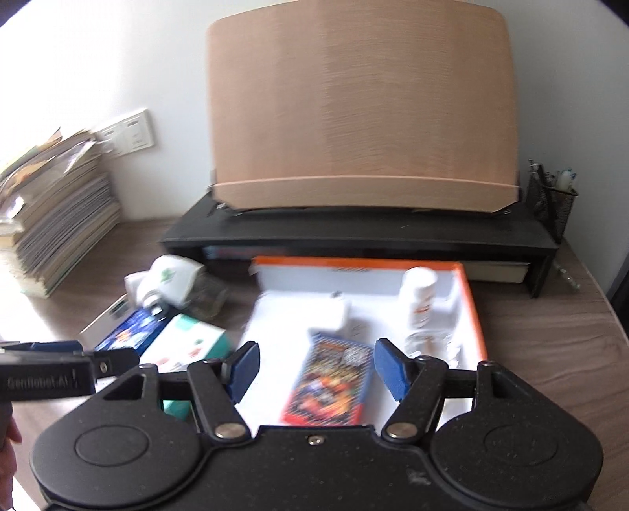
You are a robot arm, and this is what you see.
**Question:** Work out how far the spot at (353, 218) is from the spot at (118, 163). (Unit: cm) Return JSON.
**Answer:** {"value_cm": 57.0}

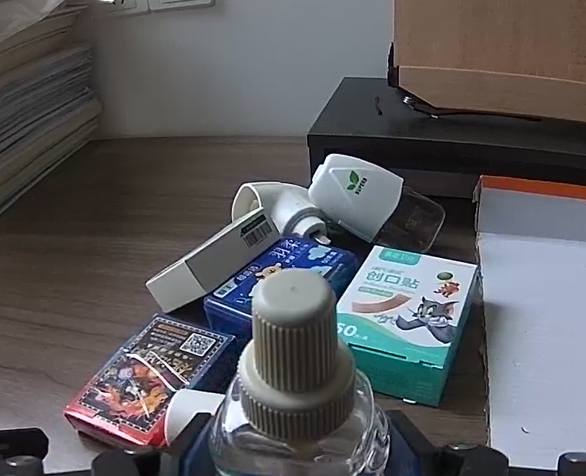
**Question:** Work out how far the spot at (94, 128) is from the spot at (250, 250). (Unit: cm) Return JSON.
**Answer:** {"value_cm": 46.6}

